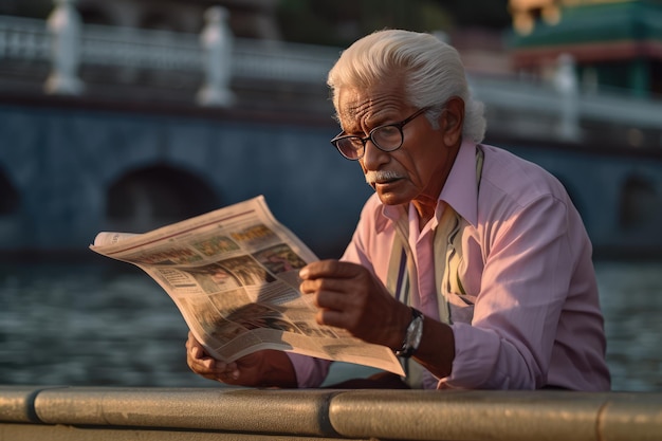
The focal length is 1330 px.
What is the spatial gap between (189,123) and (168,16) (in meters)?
9.87

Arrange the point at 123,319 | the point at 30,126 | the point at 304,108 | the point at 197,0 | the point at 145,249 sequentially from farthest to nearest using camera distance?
the point at 197,0 > the point at 304,108 > the point at 30,126 > the point at 123,319 > the point at 145,249

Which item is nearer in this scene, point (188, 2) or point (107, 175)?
point (107, 175)

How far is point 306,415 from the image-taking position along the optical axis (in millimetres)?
2076

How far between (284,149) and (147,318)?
7474 mm

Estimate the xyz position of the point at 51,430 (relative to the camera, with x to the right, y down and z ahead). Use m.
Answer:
(-0.50, 0.38, 2.39)

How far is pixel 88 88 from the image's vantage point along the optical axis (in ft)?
47.2

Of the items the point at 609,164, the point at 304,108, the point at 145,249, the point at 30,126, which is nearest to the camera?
the point at 145,249

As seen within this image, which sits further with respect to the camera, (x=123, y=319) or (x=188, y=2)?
(x=188, y=2)

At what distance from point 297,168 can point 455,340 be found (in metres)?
13.8

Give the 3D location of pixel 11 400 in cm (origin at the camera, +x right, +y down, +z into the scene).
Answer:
(-58, 33, 241)

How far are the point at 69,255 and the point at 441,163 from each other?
11.7m

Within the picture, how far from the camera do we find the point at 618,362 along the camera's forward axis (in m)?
6.33

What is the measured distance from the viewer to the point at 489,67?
3312cm

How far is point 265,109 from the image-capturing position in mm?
15211

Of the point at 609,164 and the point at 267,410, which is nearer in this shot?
the point at 267,410

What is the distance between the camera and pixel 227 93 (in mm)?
14914

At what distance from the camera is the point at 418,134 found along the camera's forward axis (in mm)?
2205

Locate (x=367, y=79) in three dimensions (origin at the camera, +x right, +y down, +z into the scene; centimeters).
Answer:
(6, -23, 216)

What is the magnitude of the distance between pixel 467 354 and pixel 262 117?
13.3 m

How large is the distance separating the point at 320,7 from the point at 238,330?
2595cm

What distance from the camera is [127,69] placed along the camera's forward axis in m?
14.1

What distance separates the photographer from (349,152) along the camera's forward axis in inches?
90.4
